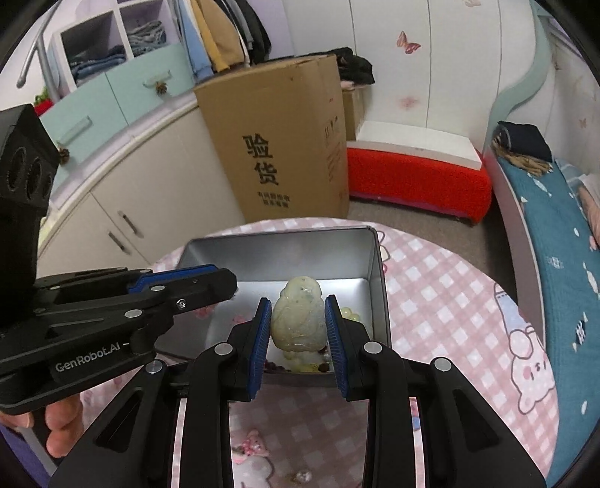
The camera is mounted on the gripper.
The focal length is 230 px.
Operator: Give me the depth of point (341, 143). I need it in inches.
Robot: around 34.2 in
Operator: How far off is point (197, 158) from whoever took this picture in inches?
Robot: around 31.0 in
Operator: Verify: point (150, 343) has smaller depth from the camera than point (303, 132). (yes/no)
Robot: yes
